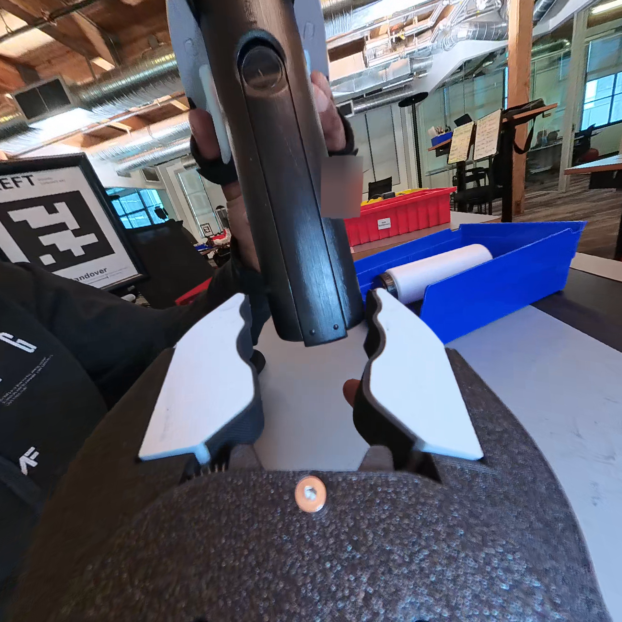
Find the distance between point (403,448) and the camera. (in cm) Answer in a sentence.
Point (403,448) has a depth from the camera of 6.4 cm.
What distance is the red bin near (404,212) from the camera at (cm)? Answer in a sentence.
As far as I can tell, the red bin near (404,212) is 82.2 cm from the camera.
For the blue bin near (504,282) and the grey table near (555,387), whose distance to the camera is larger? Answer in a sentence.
Depth comparison of the blue bin near (504,282) and the grey table near (555,387): the farther is the blue bin.
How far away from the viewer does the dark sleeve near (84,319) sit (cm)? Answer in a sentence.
The depth of the dark sleeve near (84,319) is 32.6 cm.
